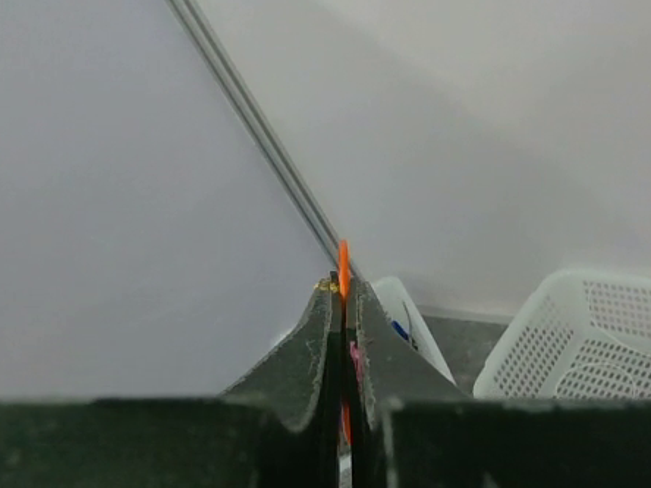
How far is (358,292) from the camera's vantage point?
0.13 metres

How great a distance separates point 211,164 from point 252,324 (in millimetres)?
290

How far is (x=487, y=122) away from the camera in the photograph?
2.448 feet

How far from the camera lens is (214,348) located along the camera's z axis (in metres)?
0.98

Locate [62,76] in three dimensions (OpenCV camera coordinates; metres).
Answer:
(-0.365, -0.233, 0.798)

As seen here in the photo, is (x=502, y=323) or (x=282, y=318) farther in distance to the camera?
(x=282, y=318)

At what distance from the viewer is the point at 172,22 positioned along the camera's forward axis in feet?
2.97

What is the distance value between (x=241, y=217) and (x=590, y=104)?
1.947 feet

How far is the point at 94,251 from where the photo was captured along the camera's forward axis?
2.754 ft

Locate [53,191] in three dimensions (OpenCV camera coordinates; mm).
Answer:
(-372, -73, 797)

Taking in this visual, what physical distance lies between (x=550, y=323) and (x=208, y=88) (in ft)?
2.16

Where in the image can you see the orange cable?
(343, 263)

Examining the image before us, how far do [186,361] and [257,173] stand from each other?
1.118 feet

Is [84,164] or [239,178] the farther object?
[239,178]

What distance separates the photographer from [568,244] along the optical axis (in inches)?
31.80

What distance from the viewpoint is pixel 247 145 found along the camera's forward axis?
3.320 feet

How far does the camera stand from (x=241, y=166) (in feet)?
3.29

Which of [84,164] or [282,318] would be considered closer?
[84,164]
